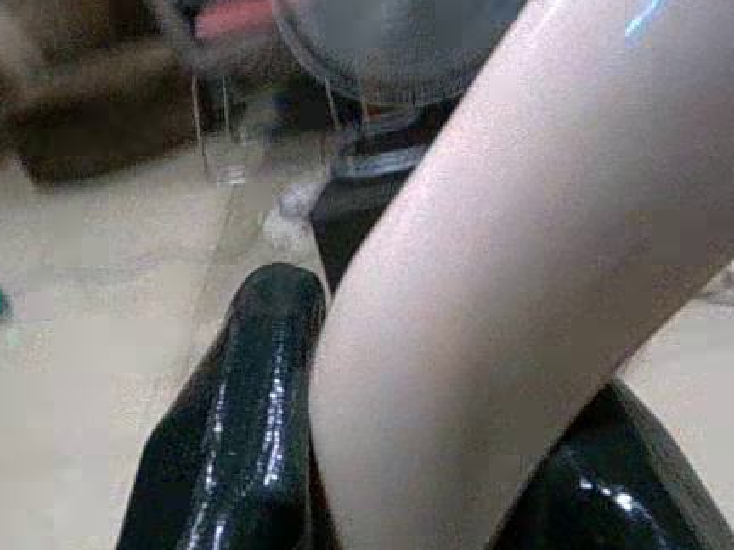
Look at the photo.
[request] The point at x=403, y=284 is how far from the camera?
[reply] 62 mm.
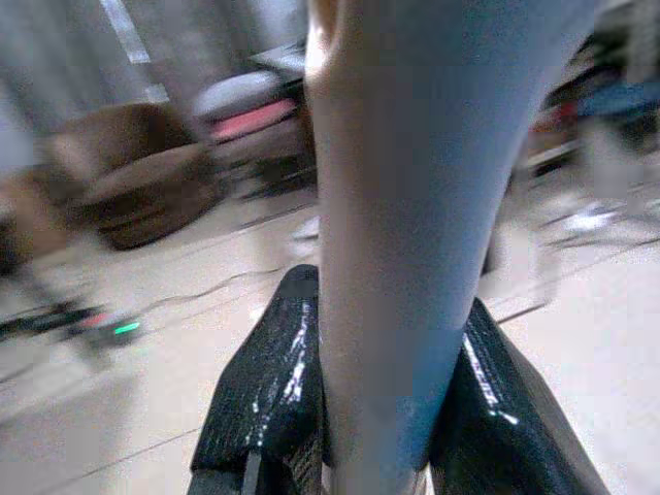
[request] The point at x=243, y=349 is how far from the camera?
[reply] 76 mm.
